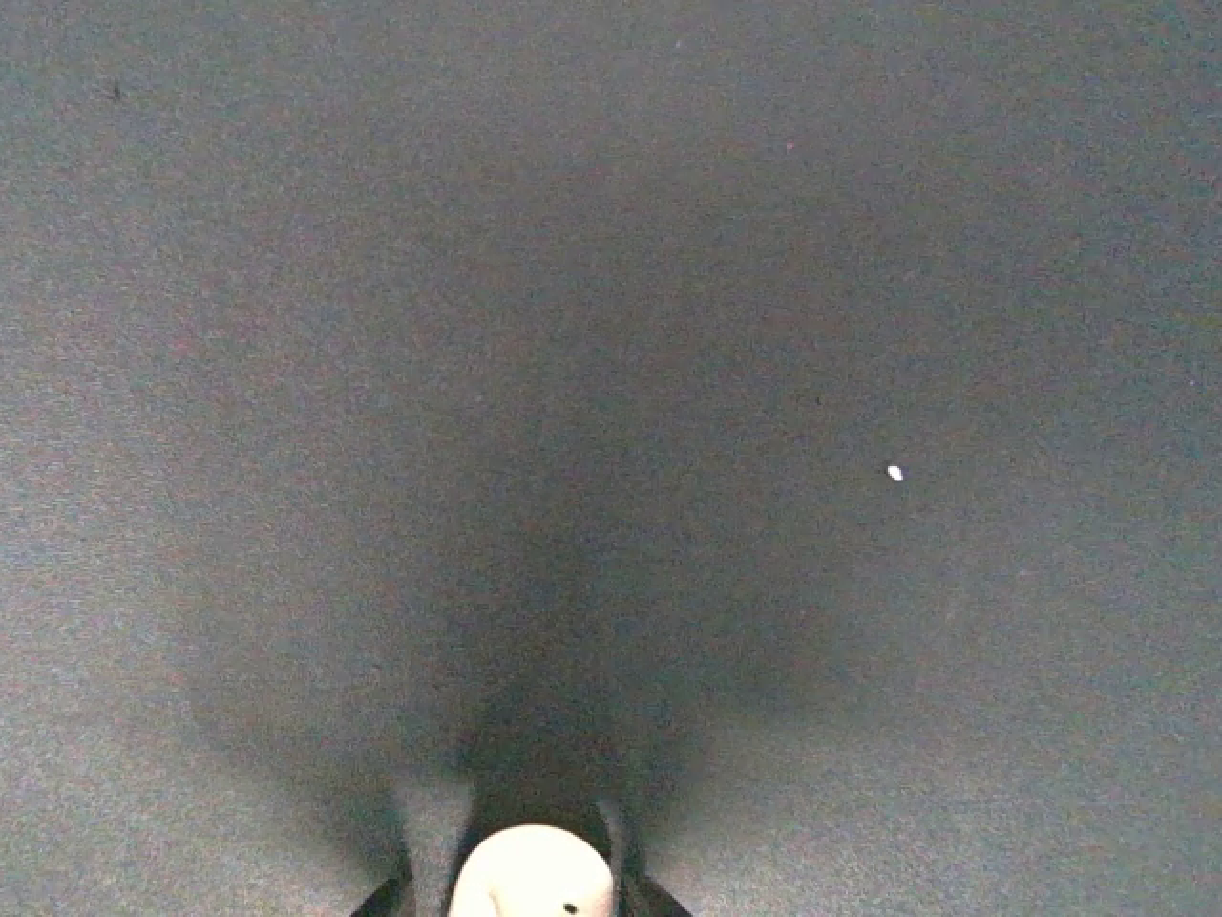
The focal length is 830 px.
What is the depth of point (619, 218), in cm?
10.3
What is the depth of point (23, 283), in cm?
10.3
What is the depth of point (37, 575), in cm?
10.6
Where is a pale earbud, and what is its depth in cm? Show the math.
Pixel: (535, 874)
Endpoints: (461, 871), (610, 871)
Span in the image = 610 - 461 = 149 px
Real span ≈ 1.9 cm
Distance from the camera = focal length × real span / span in the image = 830 × 1.9 / 149 = 10.6 cm
